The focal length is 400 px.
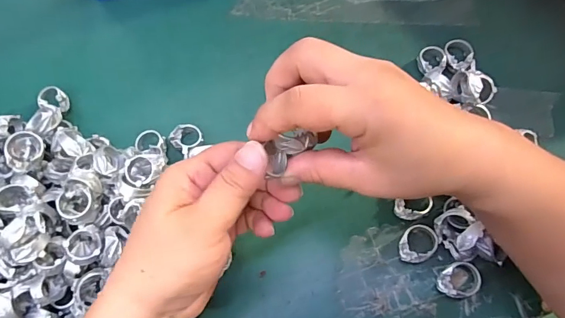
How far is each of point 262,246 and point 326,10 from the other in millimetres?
233

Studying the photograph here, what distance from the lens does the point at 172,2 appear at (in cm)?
40.8

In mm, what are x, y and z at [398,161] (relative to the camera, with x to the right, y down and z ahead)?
(57, 1, 199)

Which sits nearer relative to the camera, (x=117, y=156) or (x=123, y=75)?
(x=117, y=156)

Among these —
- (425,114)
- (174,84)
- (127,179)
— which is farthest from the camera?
(174,84)

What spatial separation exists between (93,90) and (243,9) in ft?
0.53

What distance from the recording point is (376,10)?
38.9 cm

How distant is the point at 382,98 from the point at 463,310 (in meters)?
0.20

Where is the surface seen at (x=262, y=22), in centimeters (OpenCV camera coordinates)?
(-2.0, -13.3, 39.2)

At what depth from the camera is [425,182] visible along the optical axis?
20.7 cm

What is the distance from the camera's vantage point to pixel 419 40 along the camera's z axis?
374 millimetres

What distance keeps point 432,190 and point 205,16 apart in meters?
0.29

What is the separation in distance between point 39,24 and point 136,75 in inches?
5.14

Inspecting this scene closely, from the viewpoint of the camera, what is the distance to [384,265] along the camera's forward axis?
0.31 m

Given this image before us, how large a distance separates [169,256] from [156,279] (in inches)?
0.50

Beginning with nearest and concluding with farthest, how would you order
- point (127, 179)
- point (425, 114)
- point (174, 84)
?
1. point (425, 114)
2. point (127, 179)
3. point (174, 84)

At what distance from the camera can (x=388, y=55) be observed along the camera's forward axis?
0.37m

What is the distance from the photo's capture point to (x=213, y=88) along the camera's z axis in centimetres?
37.0

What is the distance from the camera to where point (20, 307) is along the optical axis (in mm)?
284

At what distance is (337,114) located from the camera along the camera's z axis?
189 millimetres

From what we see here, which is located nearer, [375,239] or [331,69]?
[331,69]

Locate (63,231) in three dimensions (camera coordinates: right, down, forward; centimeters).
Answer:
(-16.3, 5.4, 29.9)
